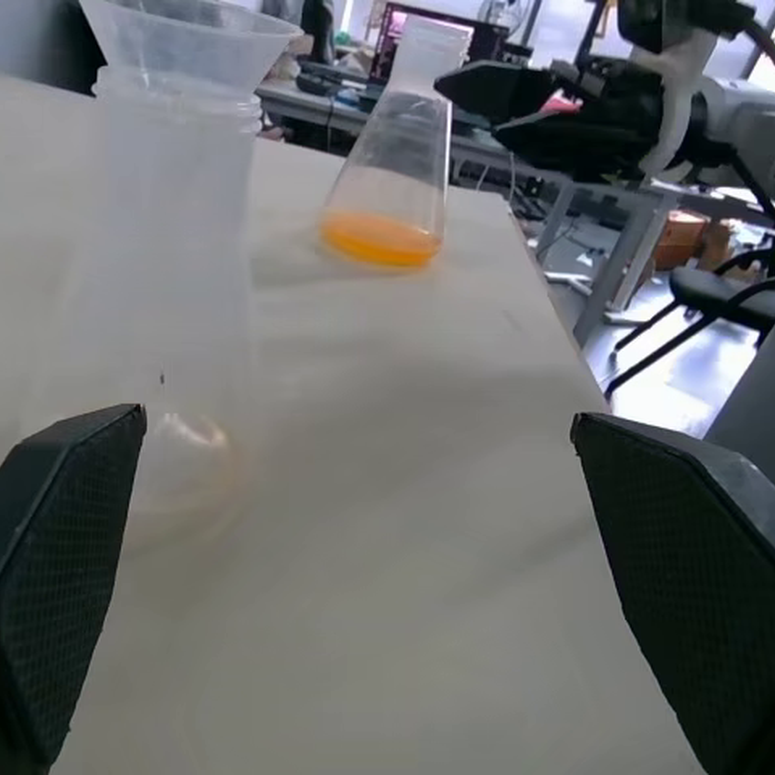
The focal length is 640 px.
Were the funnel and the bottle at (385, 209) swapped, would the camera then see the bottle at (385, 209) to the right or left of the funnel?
Left.
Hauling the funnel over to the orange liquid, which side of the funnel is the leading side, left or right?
Right.
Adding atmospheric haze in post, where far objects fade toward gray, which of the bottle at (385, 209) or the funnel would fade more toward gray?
The bottle.
